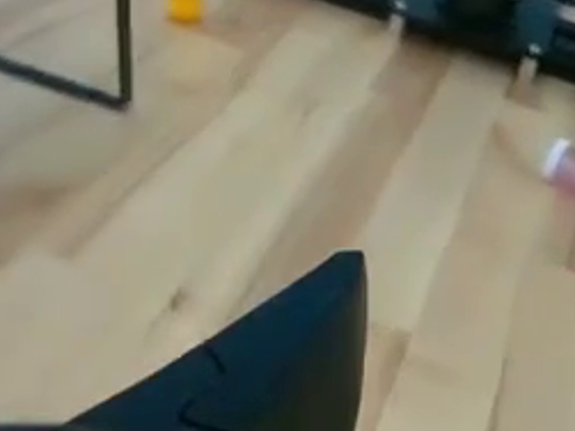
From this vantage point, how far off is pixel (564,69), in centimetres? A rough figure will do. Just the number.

54

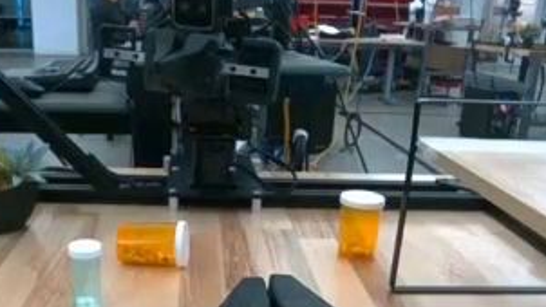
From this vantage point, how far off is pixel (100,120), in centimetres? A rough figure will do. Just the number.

161

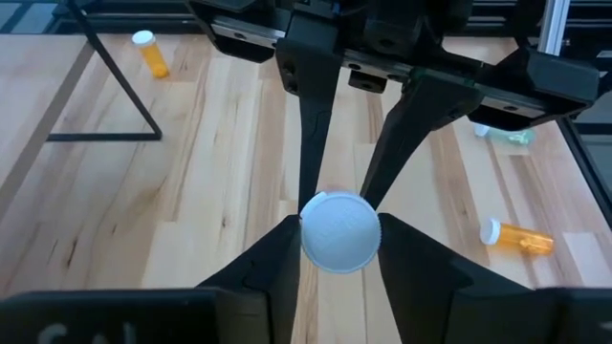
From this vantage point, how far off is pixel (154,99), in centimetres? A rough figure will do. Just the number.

43

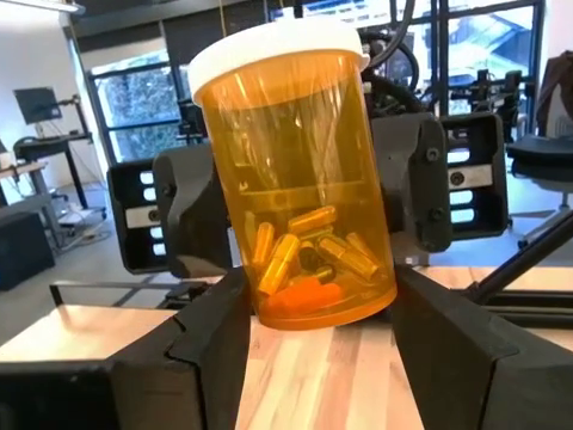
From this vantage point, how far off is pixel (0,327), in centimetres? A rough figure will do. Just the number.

237

